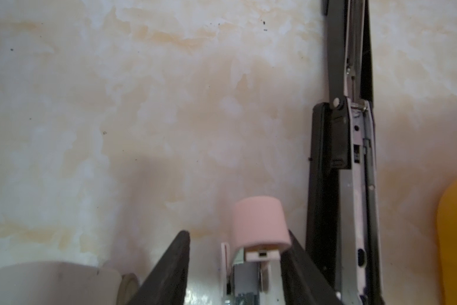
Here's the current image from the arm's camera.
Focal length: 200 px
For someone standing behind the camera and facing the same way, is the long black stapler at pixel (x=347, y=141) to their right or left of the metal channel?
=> right
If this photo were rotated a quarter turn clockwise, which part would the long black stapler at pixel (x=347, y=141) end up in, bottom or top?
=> bottom
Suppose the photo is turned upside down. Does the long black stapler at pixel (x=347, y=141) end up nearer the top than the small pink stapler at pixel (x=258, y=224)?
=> no
